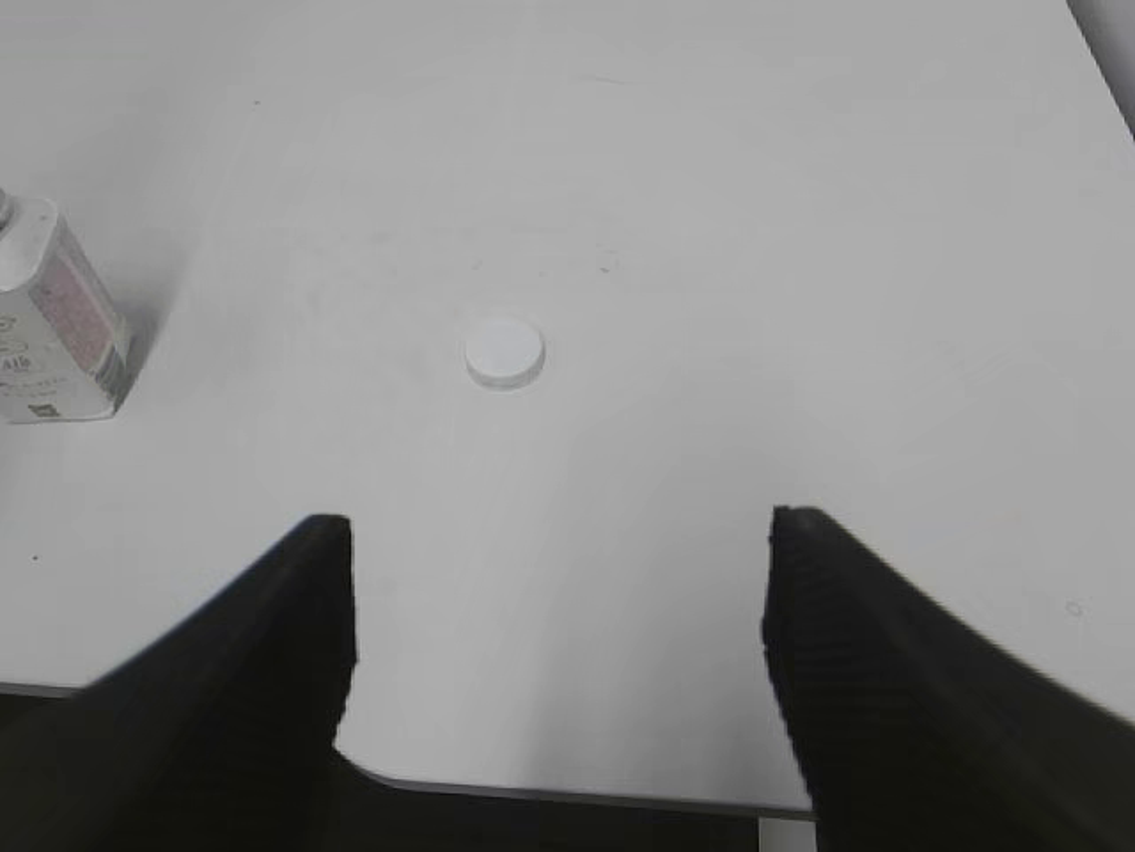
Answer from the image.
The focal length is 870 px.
Query: Is the bottle at (64,338)'s pixel column index in the image higher than the round white cap at (502,347)'s?
Result: no
Query: In a mirror-image copy of the picture, is the round white cap at (502,347) farther left than the bottle at (64,338)?
Result: yes
